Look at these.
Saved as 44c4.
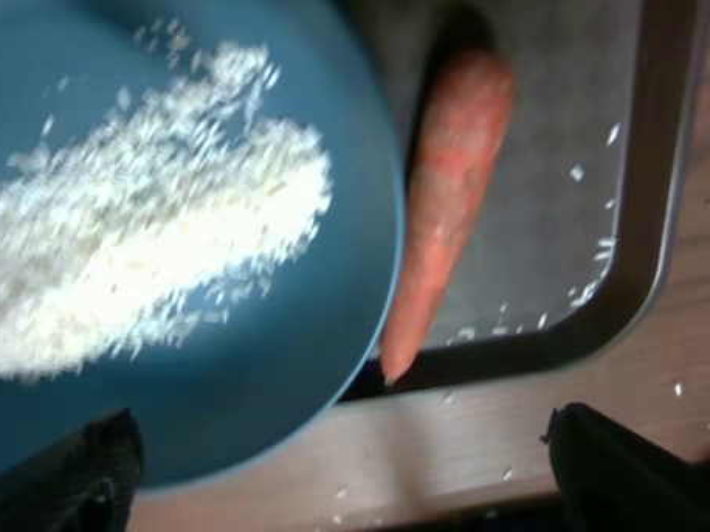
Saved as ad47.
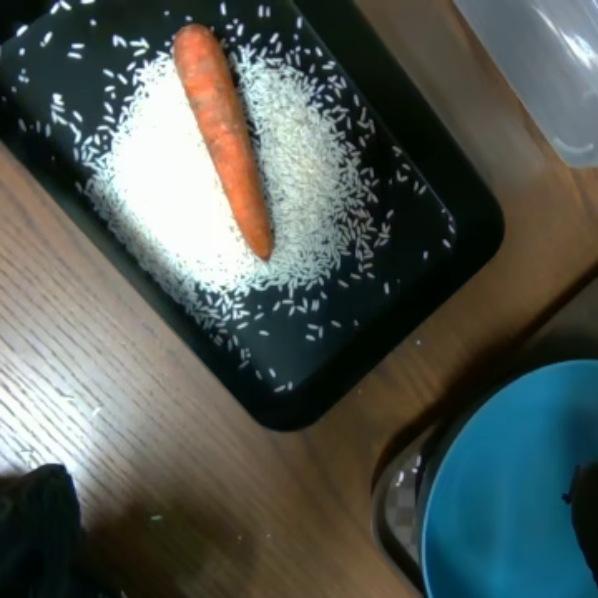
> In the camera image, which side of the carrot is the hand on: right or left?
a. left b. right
b
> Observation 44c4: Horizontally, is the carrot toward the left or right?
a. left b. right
b
